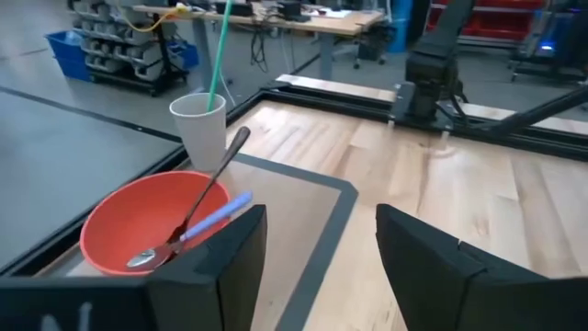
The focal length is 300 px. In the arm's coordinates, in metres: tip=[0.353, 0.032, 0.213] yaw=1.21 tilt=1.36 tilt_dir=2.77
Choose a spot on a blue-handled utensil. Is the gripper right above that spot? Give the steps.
Blue-handled utensil: at (218, 214)
Where the gripper would land: below the image
Error right in the image ≈ -0.088 m
Error up in the image ≈ 0.154 m
Image right, in the arm's axes = (cos(yaw), sin(yaw)) = (cos(1.21), sin(1.21)) = (0.353, 0.936)
Image up, in the arm's axes = (-sin(yaw), cos(yaw)) = (-0.936, 0.353)
Move = error right × image right + error up × image up = -0.088 × (0.353, 0.936) + 0.154 × (-0.936, 0.353) = (-0.175, -0.028) m
Goal = tip + move = (0.353, 0.032) + (-0.175, -0.028) = (0.178, 0.004) m
Distance to move = √((-0.175)² + (-0.028)²) = 0.177 m
Lined up (within 0.02 m)? 0.177 ≥ 0.02, so no
